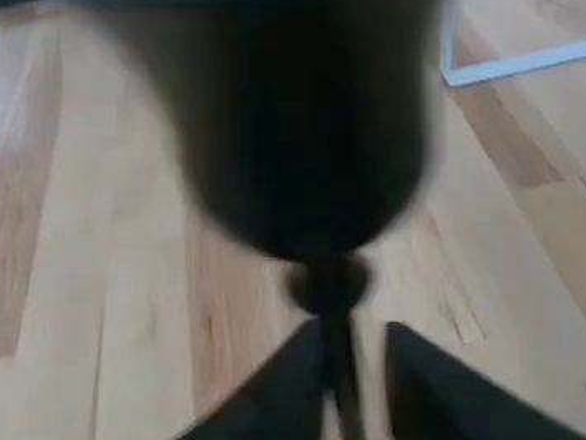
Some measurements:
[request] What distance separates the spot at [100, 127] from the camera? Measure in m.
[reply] 0.376 m
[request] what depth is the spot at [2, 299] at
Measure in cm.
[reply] 28.4 cm
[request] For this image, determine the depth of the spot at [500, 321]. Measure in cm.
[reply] 23.1 cm
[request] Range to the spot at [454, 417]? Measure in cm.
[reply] 6.3 cm
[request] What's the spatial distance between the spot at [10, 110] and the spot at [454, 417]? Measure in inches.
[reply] 16.8 in
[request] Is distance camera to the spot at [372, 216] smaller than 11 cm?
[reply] Yes
